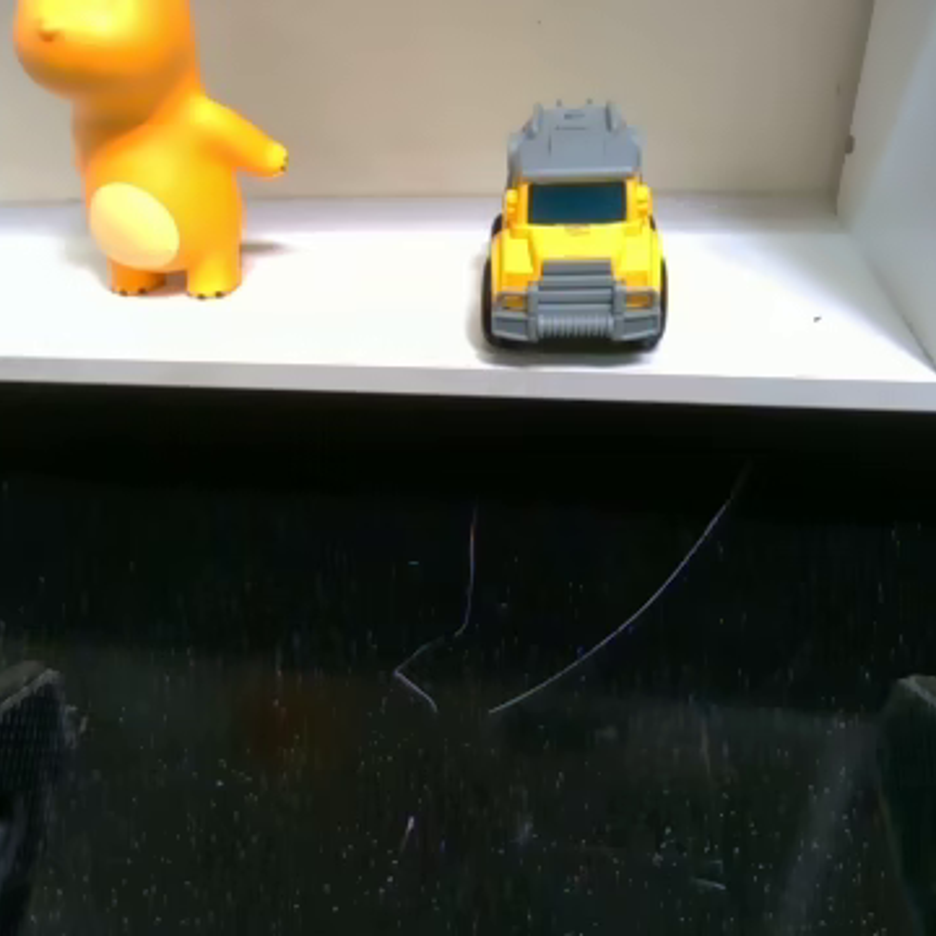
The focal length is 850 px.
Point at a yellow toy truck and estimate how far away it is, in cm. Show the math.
Position in the image: (575, 287)
Edges: (495, 227), (656, 227)
Apparent span = 656 - 495 = 161 px
Physical span ≈ 5.3 cm
Depth = focal length × physical span / apparent span = 850 × 5.3 / 161 = 28.0 cm
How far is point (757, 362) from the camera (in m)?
0.287
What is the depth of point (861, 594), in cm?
31.7
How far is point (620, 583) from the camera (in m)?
0.331
